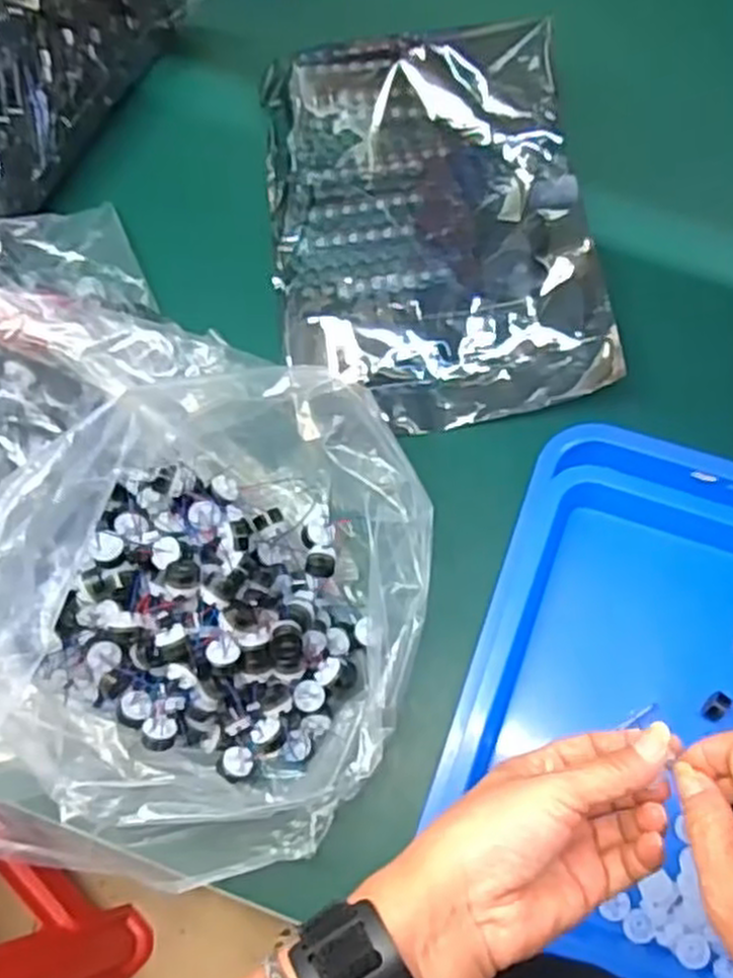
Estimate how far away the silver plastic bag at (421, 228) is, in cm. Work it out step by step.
Opposite edges: (386, 37), (469, 426)
Physical span: about 32.0 cm
Apparent span = sqrt((469 - 386)^2 + (426 - 37)^2) = 398 px
Focal length: about 810 px
Depth = focal length * physical span / apparent span = 810 * 32.0 / 398 = 65.1 cm
